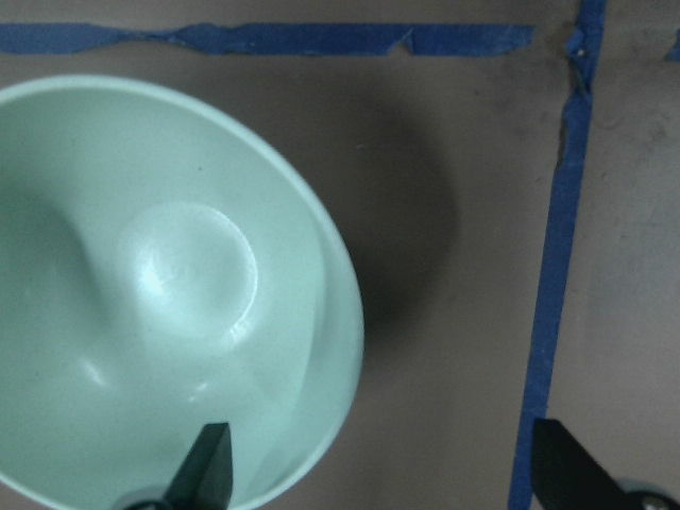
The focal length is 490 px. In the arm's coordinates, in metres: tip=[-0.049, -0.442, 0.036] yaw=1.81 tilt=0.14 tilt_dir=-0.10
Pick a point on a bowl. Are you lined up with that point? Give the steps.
Bowl: at (181, 291)
Where the gripper would land: (377, 380)
Offset right in the picture: about -0.075 m
Offset up in the picture: about 0.040 m
Picture right, in the arm's axes = (cos(yaw), sin(yaw)) = (cos(1.81), sin(1.81)) = (-0.237, 0.972)
Picture up, in the arm's axes = (-sin(yaw), cos(yaw)) = (-0.972, -0.237)
Move = offset right * picture right + offset up * picture up = -0.075 * (-0.237, 0.972) + 0.040 * (-0.972, -0.237) = (-0.021, -0.082) m
Goal = tip + move = (-0.049, -0.442) + (-0.021, -0.082) = (-0.070, -0.524) m
Length of the move = sqrt((-0.021)^2 + (-0.082)^2) = 0.085 m
Lined up (within 0.02 m)? 0.085 >= 0.02, so no
